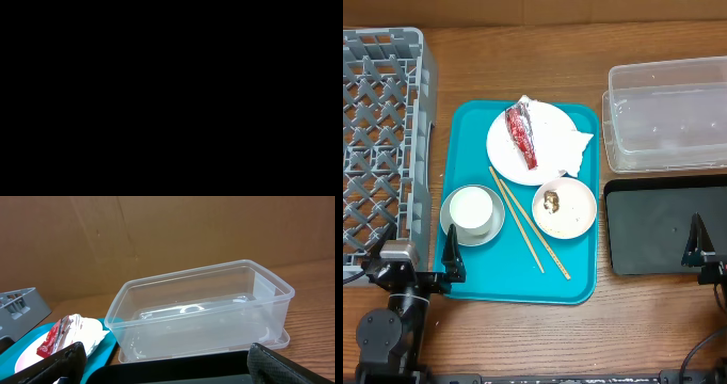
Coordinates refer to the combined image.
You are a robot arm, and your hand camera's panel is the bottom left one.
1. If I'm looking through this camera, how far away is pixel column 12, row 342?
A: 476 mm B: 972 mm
A: 476 mm
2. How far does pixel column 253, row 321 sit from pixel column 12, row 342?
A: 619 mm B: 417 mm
A: 619 mm
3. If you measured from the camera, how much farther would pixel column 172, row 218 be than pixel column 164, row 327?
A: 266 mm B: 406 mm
A: 266 mm
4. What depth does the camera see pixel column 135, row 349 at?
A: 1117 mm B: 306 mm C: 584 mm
B: 306 mm
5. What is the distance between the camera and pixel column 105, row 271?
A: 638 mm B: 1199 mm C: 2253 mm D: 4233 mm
A: 638 mm
